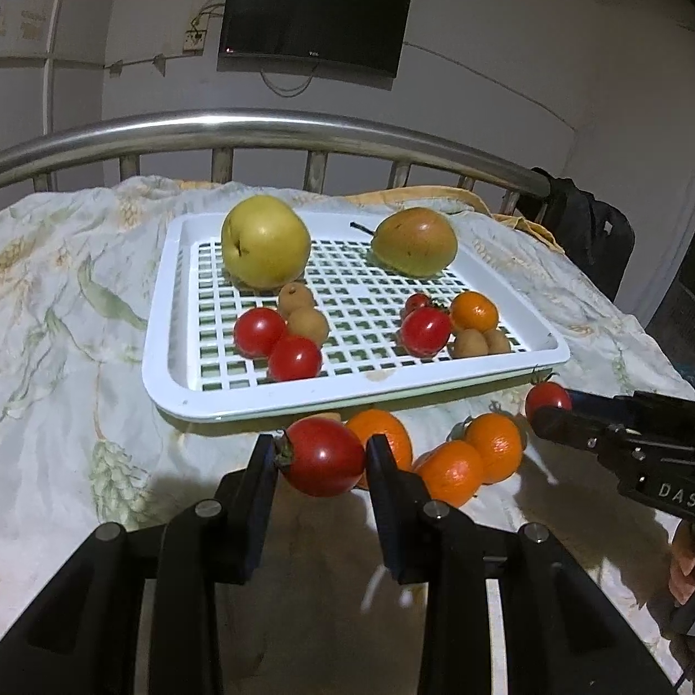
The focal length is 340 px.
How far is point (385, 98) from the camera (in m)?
1.201
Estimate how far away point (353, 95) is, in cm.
117.2
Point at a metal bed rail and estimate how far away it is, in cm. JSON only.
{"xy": [243, 127], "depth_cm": 37.1}
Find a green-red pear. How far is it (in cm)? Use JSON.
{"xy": [415, 241], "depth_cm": 28.5}
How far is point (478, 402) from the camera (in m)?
0.218
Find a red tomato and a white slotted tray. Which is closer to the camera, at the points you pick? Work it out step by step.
Red tomato: pixel (324, 457), depth ≈ 10.8 cm
White slotted tray: pixel (171, 363), depth ≈ 16.7 cm
Comparison: 10.8 < 16.7
Closer: red tomato
